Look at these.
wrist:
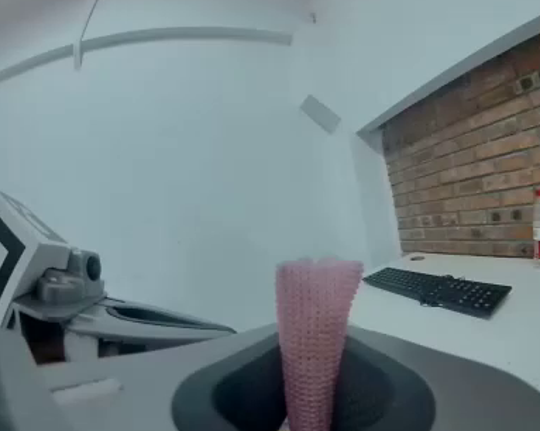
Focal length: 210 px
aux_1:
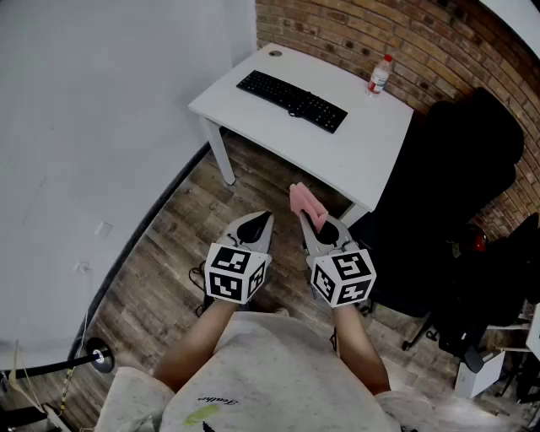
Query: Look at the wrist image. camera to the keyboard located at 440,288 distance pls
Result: 407 millimeters
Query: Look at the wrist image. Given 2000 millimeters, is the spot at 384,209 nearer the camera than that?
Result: yes
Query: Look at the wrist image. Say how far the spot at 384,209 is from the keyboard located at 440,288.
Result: 650 millimeters
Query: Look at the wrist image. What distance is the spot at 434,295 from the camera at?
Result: 392 millimeters
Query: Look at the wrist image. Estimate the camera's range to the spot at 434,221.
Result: 751 millimeters
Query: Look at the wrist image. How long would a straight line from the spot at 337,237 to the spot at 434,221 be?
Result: 478 millimeters
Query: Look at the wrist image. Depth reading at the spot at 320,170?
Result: 1098 millimeters
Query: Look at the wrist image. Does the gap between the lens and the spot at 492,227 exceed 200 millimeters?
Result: yes
